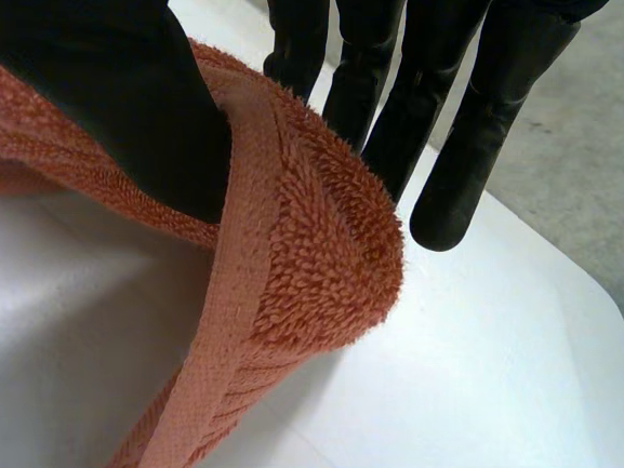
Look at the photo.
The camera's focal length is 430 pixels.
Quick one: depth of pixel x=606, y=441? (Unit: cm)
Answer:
It's about 29.8 centimeters away.
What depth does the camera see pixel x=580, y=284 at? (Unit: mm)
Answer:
About 536 millimeters.
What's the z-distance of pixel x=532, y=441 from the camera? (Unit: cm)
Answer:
I'd estimate 24.7 centimeters.
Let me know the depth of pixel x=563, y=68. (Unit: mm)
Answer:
Close to 537 millimeters.
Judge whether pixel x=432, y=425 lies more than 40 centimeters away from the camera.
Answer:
No
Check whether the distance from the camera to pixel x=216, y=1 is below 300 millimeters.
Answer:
No
